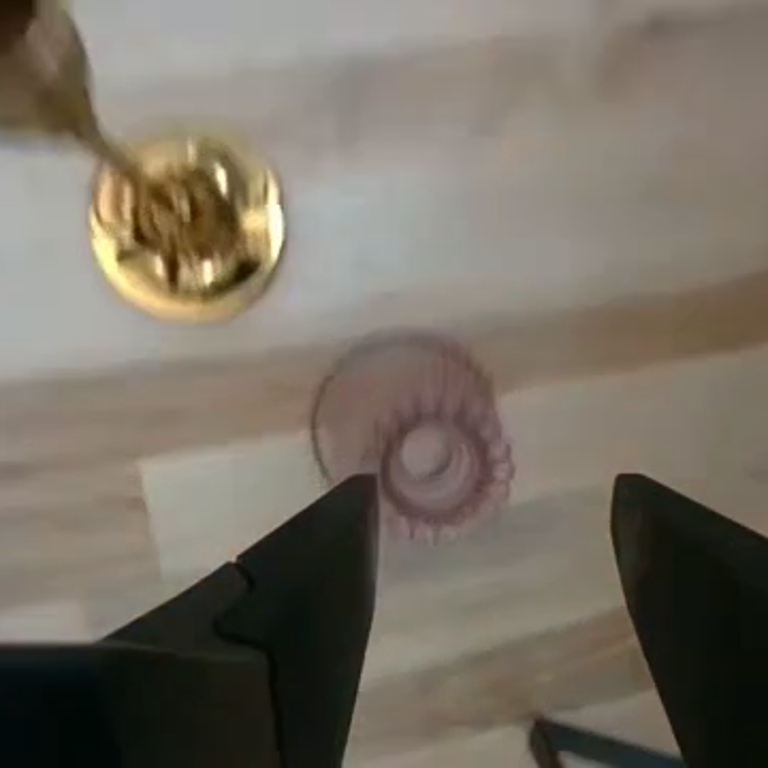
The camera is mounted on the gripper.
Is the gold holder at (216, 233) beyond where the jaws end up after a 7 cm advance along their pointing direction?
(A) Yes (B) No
A

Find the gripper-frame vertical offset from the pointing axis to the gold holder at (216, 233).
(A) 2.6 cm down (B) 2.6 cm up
B

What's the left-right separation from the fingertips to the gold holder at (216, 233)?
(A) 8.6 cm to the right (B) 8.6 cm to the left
B

